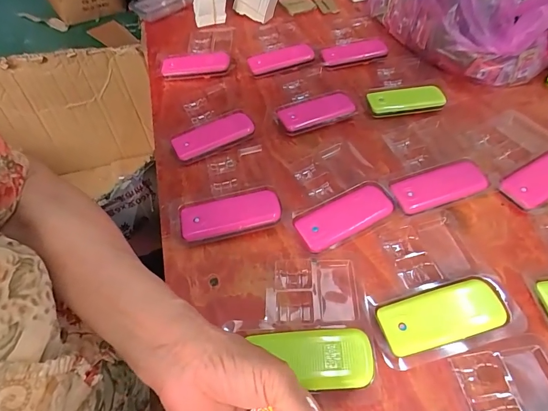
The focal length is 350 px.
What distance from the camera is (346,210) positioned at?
36.9cm

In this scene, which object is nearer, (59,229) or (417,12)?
(59,229)

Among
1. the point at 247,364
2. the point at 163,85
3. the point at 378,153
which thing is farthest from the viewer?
the point at 163,85

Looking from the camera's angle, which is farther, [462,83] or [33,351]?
[462,83]

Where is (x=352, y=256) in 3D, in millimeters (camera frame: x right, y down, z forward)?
(79, 51, 353)

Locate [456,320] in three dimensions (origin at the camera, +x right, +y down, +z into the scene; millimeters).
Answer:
(156, 99, 303)

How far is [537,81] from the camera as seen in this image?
0.529 m

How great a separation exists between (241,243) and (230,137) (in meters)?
0.146

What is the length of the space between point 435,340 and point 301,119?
297 millimetres

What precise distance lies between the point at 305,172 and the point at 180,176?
0.494ft

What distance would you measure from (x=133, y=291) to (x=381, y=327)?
20.4 centimetres

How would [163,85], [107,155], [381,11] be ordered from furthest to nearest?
[107,155], [381,11], [163,85]

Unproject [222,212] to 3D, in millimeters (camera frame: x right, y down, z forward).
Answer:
(-55, 7, 375)

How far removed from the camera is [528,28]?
1.489 ft

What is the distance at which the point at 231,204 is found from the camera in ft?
1.245

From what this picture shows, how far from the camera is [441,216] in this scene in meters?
0.375

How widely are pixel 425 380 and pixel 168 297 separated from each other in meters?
0.215

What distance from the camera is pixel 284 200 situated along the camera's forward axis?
0.394 metres

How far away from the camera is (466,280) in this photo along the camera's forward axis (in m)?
0.320

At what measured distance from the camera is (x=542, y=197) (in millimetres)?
385

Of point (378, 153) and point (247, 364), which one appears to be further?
point (378, 153)

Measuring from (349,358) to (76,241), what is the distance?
219mm

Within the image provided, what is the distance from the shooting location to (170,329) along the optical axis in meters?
0.219
